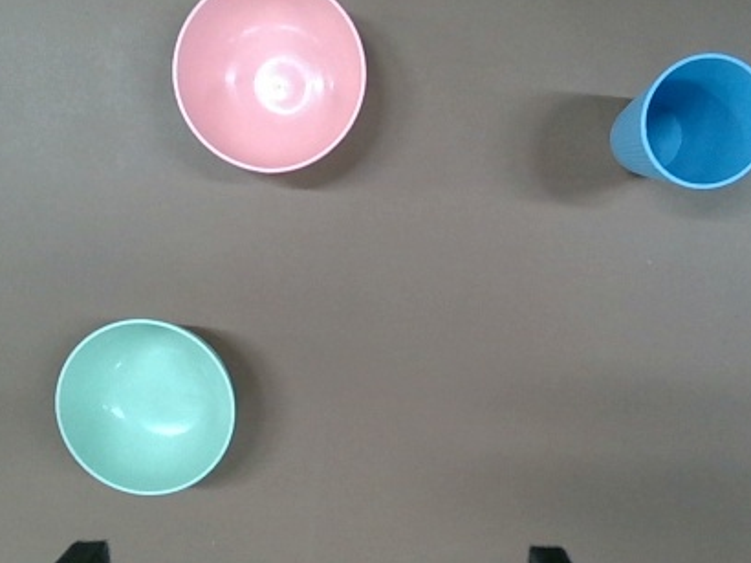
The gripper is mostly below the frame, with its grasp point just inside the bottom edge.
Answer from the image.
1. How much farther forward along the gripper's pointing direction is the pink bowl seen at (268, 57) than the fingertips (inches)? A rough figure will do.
15 in ahead.
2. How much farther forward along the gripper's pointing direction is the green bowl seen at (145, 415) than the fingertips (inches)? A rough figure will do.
16 in ahead.
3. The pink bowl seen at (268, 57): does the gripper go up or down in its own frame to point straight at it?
In the tool frame, the vertical direction toward the pink bowl seen at (268, 57) is up.
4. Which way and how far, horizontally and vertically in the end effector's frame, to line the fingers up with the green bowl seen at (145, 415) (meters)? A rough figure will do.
Shift 0.17 m to the left and 0.08 m down.
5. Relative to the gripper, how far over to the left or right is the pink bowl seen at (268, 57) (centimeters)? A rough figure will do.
Maybe 6 cm to the left.
